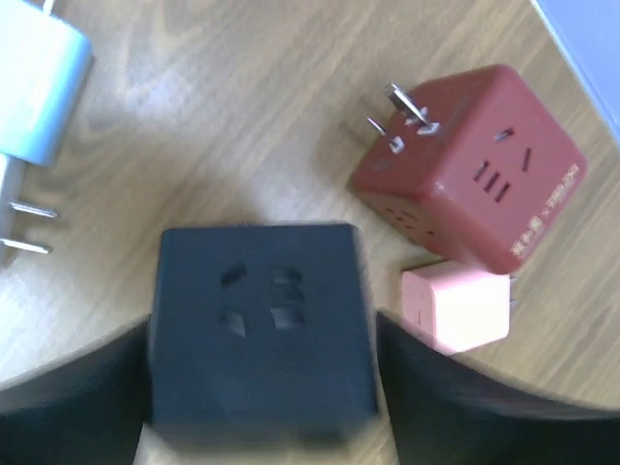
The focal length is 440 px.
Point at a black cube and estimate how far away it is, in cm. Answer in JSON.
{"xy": [262, 346], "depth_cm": 10.7}
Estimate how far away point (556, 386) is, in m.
0.286
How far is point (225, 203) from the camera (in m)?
0.186
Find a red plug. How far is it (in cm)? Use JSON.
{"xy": [472, 170], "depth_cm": 15.6}
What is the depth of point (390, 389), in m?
0.120
